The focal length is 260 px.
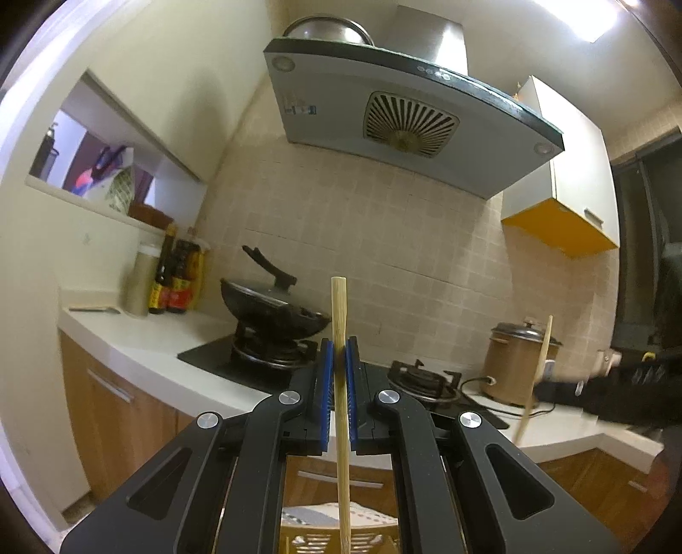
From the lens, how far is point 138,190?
35.49 inches

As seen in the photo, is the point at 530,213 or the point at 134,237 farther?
the point at 530,213

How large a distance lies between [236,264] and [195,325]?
317mm

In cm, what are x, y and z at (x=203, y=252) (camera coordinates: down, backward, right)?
(-11.2, -92.3, -53.4)

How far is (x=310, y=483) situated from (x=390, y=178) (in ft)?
3.280

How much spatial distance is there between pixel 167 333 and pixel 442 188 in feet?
3.502

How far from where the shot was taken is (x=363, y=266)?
94.5 centimetres

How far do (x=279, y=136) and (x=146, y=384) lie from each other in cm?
101.0

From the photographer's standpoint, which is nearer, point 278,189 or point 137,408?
point 137,408

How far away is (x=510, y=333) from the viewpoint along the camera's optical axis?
673 millimetres

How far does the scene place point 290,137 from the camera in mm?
914

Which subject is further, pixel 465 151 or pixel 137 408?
pixel 465 151

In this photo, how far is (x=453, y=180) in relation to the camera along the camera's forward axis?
3.069 feet

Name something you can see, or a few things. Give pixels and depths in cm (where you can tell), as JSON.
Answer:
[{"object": "perforated basket", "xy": [375, 524]}, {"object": "bamboo chopstick", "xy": [339, 341], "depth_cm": 12.5}]

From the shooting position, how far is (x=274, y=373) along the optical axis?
0.523 meters

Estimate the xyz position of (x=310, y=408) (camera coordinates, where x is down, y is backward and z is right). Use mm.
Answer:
(42, -80, -10)

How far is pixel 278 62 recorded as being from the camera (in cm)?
50.9

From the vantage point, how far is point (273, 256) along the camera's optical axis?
3.073 feet
